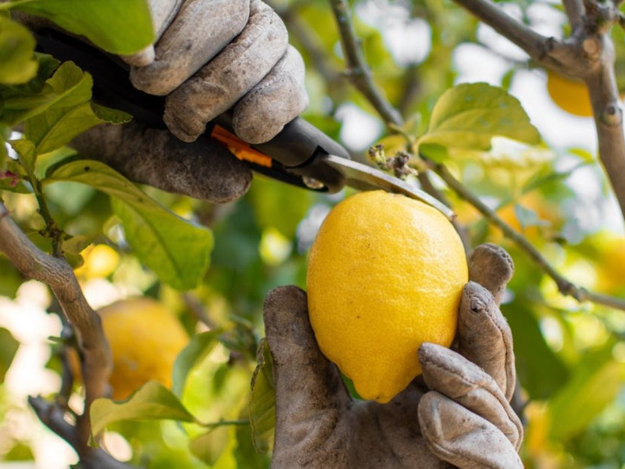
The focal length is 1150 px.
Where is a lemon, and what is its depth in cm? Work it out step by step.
Pixel: (383, 288)
Opposite edges: (370, 398), (395, 194)
Size in pixels = √((395 − 370)² + (398 − 194)²) = 206 px
Real size ≈ 8.6 cm
Distance = focal length × real size / size in pixels = 1150 × 8.6 / 206 = 48.0 cm
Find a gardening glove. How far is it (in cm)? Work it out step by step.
Pixel: (417, 412)
Opposite edges: (276, 410), (513, 375)
Size in pixels = √((513 − 276)² + (410 − 375)²) = 240 px
Real size ≈ 10.4 cm
Distance = focal length × real size / size in pixels = 1150 × 10.4 / 240 = 49.8 cm
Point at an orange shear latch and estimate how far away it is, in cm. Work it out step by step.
Pixel: (239, 147)
Opposite edges: (211, 129), (271, 167)
Size in pixels = √((271 − 211)² + (167 − 129)²) = 71 px
Real size ≈ 3.2 cm
Distance = focal length × real size / size in pixels = 1150 × 3.2 / 71 = 51.8 cm
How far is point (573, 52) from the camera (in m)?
0.57
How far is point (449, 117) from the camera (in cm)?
59.6
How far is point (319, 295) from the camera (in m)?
0.49
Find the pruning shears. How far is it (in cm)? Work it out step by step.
Pixel: (268, 157)
Opposite edges: (37, 48), (451, 216)
Size in pixels = √((451 − 37)² + (216 − 48)²) = 447 px
Real size ≈ 20.0 cm
Distance = focal length × real size / size in pixels = 1150 × 20.0 / 447 = 51.5 cm
